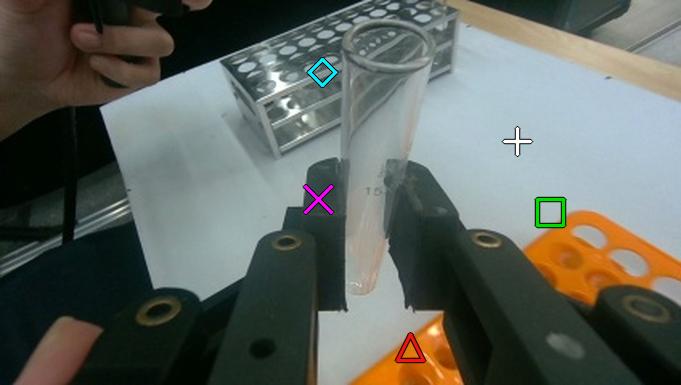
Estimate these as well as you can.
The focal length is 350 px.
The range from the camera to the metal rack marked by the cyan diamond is 0.327 m.
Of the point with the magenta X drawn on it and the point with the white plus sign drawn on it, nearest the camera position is the point with the magenta X drawn on it.
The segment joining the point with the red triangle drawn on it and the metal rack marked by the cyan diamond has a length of 0.248 m.
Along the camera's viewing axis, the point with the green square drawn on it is 0.277 m out.
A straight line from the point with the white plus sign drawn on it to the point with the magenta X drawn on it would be 0.308 m long.
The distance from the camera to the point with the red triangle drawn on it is 0.179 m.
